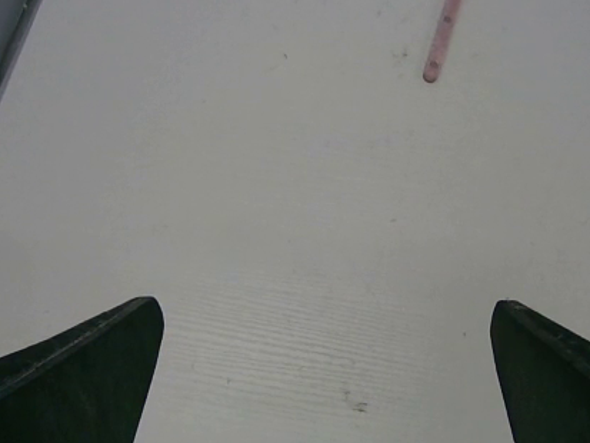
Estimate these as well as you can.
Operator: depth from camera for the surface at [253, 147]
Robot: 409 mm
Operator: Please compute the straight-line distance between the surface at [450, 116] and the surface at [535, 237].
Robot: 112 mm
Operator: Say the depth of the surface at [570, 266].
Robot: 377 mm
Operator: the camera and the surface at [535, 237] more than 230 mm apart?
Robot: Yes
